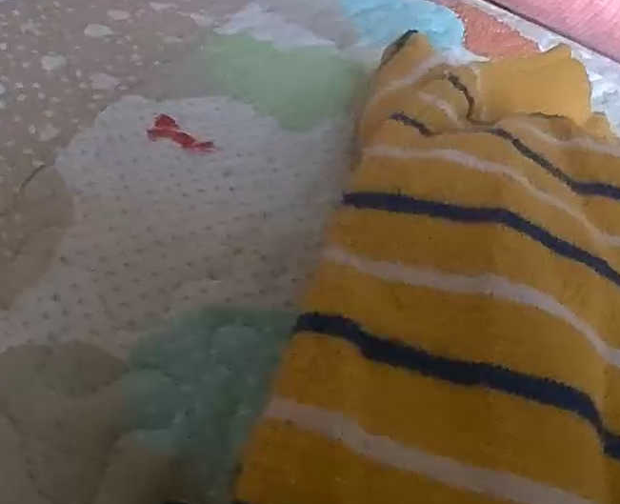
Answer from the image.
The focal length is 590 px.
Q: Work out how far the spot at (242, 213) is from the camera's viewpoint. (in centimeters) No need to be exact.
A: Approx. 17 cm
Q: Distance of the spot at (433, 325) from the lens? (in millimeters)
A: Approx. 112 mm
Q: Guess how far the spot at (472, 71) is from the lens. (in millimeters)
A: Approx. 217 mm
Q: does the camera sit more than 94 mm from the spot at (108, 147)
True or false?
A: True
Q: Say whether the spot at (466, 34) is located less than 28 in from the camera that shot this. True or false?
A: True
